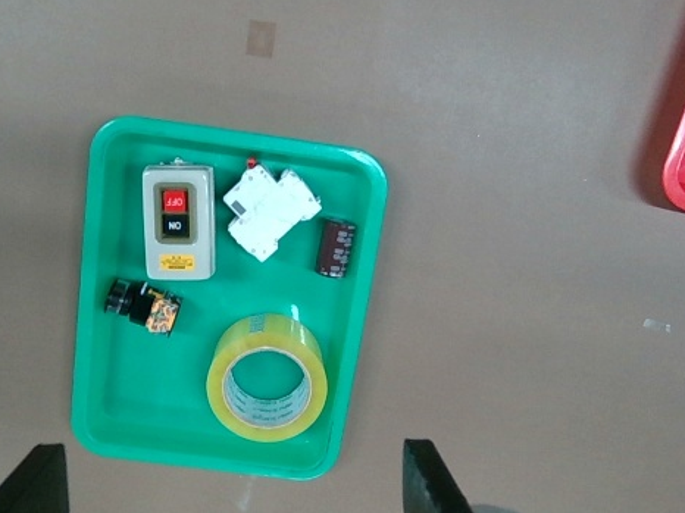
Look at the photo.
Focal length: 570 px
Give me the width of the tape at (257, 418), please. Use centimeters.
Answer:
11
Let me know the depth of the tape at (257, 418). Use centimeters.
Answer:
54
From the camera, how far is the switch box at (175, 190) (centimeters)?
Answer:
48
